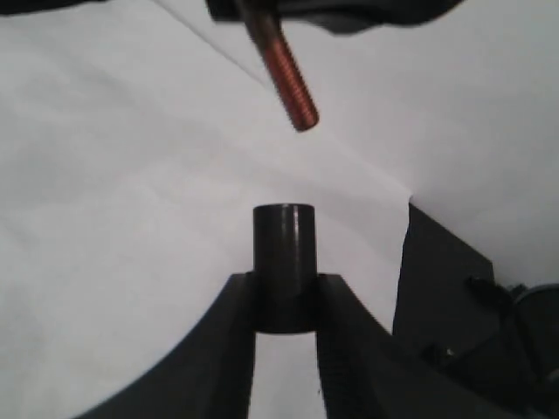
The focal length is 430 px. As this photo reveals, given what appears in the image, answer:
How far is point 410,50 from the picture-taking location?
0.597 meters

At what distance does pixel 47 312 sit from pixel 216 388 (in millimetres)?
306

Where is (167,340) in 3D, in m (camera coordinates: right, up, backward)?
(-0.091, -0.121, -0.351)

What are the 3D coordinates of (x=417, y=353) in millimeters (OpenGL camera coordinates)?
(154, -182, -487)

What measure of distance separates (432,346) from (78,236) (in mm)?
397

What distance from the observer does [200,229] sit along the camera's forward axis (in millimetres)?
449

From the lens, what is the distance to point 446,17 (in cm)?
55.8

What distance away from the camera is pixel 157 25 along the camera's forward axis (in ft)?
2.240

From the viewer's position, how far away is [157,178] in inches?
18.36

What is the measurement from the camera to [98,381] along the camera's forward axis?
1.005 ft

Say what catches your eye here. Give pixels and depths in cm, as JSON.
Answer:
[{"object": "copper bolt", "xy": [286, 74], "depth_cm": 12.4}, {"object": "black sleeve", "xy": [285, 250], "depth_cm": 11.6}, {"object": "white desk", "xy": [106, 192], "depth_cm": 41.9}]

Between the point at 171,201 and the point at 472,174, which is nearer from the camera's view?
the point at 171,201

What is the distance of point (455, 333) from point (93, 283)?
1.409 feet

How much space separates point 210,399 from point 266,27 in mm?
96

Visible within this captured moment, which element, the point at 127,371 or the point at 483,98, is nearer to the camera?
the point at 127,371

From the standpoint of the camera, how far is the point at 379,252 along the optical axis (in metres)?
0.584

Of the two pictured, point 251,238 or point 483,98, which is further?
point 483,98

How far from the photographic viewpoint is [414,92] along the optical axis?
62.3 centimetres
